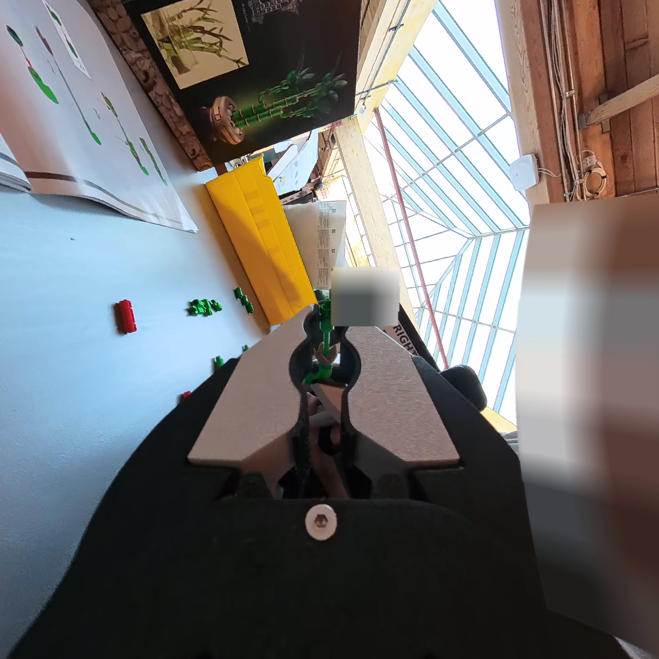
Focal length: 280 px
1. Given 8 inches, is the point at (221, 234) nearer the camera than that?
Nope.
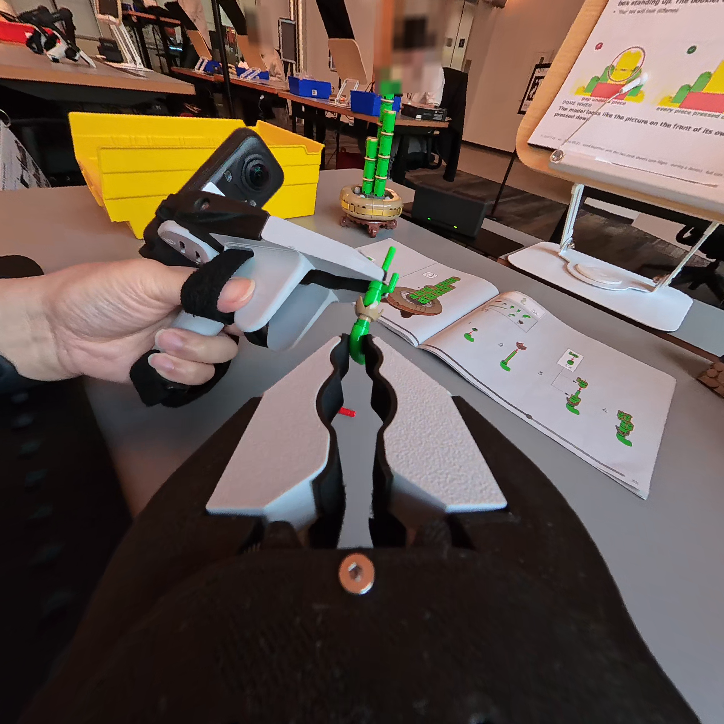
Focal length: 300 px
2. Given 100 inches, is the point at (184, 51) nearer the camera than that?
Nope.
